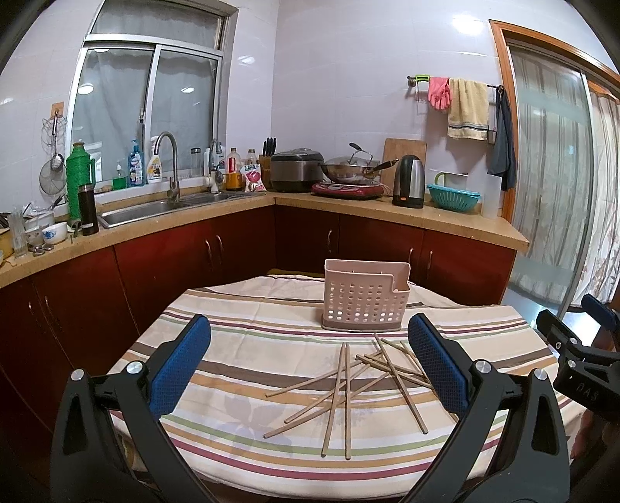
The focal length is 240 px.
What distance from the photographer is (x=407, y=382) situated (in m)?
0.36

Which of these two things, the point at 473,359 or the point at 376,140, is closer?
the point at 473,359

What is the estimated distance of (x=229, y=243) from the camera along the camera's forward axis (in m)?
0.97

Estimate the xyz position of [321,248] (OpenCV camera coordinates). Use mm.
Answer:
(51, -5, 1081)

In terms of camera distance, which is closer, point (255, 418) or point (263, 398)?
point (255, 418)

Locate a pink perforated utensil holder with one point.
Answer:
(365, 300)

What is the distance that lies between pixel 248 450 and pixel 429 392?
12.12 inches

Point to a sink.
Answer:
[155, 209]

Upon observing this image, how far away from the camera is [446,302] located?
640mm

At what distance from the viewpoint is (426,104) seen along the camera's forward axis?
108.0 cm

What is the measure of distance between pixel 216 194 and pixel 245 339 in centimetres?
104.5

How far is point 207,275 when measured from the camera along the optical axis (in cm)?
89.9

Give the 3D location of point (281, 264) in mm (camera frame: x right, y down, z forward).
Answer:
(-152, 78, 1260)

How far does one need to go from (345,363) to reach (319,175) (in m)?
1.09

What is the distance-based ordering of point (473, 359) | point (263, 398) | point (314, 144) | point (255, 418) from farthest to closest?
point (314, 144), point (473, 359), point (263, 398), point (255, 418)

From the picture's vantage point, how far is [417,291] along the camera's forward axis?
2.284ft

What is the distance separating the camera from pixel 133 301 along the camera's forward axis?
0.65m

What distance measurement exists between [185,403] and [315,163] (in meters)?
1.24

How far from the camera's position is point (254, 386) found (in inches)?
13.83

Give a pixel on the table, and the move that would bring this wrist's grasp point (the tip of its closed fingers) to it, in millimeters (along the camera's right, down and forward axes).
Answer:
(233,348), offset (-156, 162, 305)
